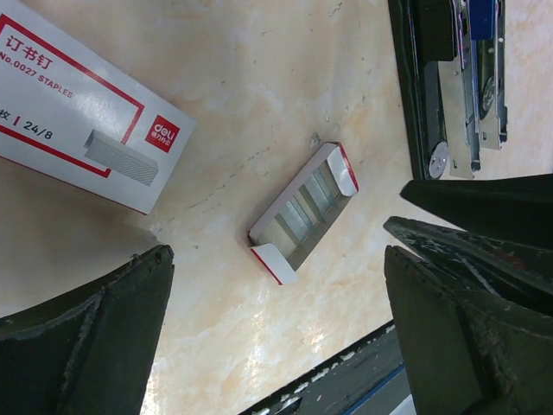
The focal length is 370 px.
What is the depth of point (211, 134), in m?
0.155
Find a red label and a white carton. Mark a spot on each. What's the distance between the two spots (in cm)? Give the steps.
Red label: at (162, 131), depth ≈ 12.9 cm
White carton: at (22, 94), depth ≈ 9.8 cm
Difference in the image plane ≈ 2.8 cm
Depth difference = 12.9 − 9.8 = 3.1 cm
Total distance = √(difference in the image plane² + depth difference²) = √(2.8² + 3.1²) = 4.2 cm
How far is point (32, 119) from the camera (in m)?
0.101
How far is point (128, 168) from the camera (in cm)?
12.4
